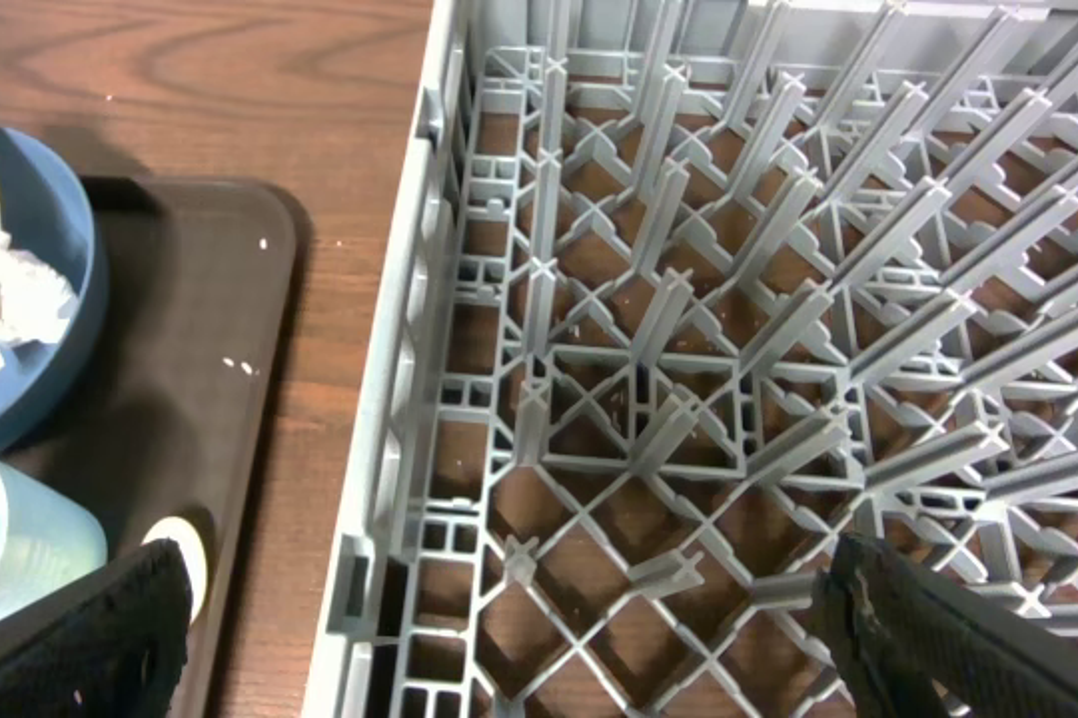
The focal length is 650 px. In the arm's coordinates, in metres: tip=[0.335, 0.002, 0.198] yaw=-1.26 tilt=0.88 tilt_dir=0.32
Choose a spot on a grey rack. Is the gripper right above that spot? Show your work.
Grey rack: pixel (755, 338)
Spot straight below the gripper: (505, 641)
Error right in the picture ~ 0.115 m
Error up in the picture ~ 0.127 m
Picture right, in the arm's axes = (cos(yaw), sin(yaw)) = (cos(-1.26), sin(-1.26)) = (0.306, -0.952)
Picture up, in the arm's axes = (-sin(yaw), cos(yaw)) = (0.952, 0.306)
Move = error right * picture right + error up * picture up = 0.115 * (0.306, -0.952) + 0.127 * (0.952, 0.306) = (0.156, -0.071) m
Goal = tip + move = (0.335, 0.002) + (0.156, -0.071) = (0.491, -0.069) m
Length of the move = sqrt(0.156**2 + (-0.071)**2) = 0.171 m
Lined up (within 0.02 m)? 0.171 >= 0.02, so no
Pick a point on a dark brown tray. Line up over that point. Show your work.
Dark brown tray: pixel (144, 447)
Spot straight below the gripper: (505, 641)
Error right in the picture ~ -0.177 m
Error up in the picture ~ 0.086 m
Picture right, in the arm's axes = (cos(yaw), sin(yaw)) = (cos(-1.26), sin(-1.26)) = (0.306, -0.952)
Picture up, in the arm's axes = (-sin(yaw), cos(yaw)) = (0.952, 0.306)
Move = error right * picture right + error up * picture up = -0.177 * (0.306, -0.952) + 0.086 * (0.952, 0.306) = (0.028, 0.195) m
Goal = tip + move = (0.335, 0.002) + (0.028, 0.195) = (0.363, 0.197) m
Length of the move = sqrt(0.028**2 + 0.195**2) = 0.197 m
Already lined up (within 0.02 m)? 0.197 >= 0.02, so no
